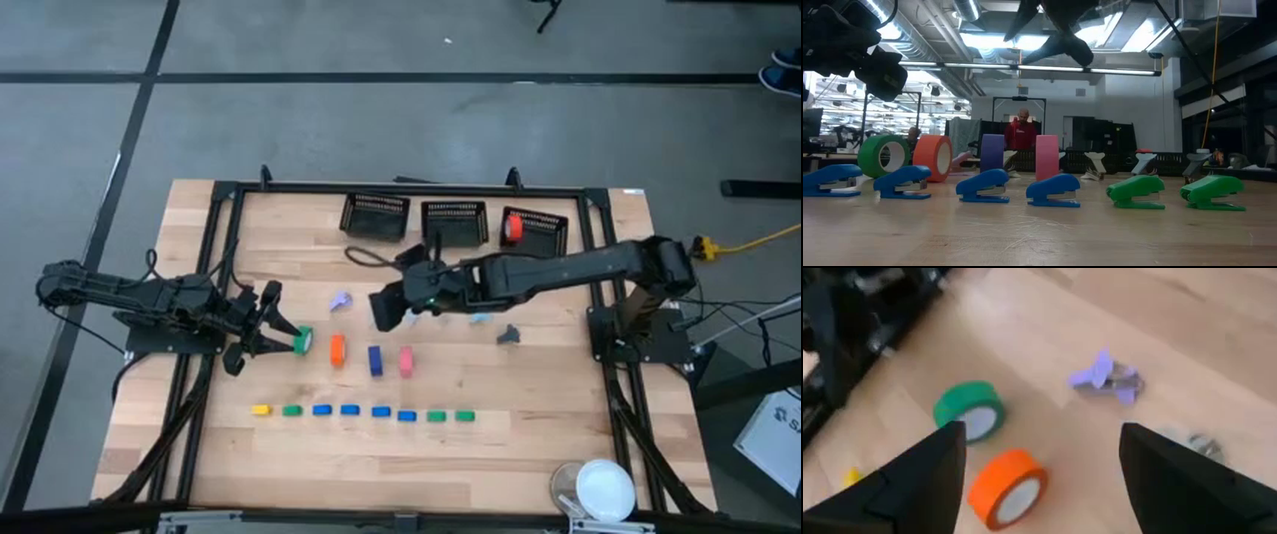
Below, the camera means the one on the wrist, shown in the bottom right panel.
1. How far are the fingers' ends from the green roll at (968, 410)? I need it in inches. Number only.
8.7
